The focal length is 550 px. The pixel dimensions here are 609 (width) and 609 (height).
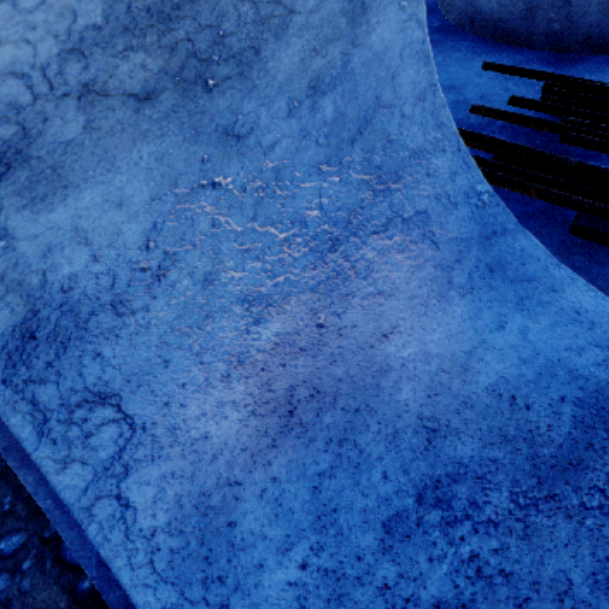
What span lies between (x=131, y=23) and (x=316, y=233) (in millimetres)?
592

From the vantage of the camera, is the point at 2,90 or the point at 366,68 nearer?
the point at 2,90

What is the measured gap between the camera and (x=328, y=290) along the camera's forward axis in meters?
1.26

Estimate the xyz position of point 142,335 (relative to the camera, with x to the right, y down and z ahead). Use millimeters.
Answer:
(-314, 55, 1068)

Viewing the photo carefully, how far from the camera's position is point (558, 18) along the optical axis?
2414mm

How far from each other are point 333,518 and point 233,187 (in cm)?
68

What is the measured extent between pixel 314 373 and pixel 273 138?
1.67 ft

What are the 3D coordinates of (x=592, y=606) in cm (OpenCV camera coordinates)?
(48, 50, 101)

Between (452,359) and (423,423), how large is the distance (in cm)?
17

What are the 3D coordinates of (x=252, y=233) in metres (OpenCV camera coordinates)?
(-0.11, -0.15, 1.16)

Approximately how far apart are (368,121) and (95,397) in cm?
84

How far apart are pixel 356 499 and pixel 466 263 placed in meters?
0.63

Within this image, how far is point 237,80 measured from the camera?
102 centimetres

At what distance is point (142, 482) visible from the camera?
1069 millimetres

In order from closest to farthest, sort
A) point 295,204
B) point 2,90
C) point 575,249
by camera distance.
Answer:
1. point 2,90
2. point 295,204
3. point 575,249

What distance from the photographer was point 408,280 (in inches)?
52.5

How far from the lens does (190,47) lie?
3.00 ft

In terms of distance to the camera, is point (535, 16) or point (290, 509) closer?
point (290, 509)

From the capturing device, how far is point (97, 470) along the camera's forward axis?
1.04 metres

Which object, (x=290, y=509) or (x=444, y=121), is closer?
(x=290, y=509)

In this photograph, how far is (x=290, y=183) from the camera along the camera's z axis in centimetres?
119

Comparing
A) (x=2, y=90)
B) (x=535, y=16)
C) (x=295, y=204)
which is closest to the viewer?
(x=2, y=90)

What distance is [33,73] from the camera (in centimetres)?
76
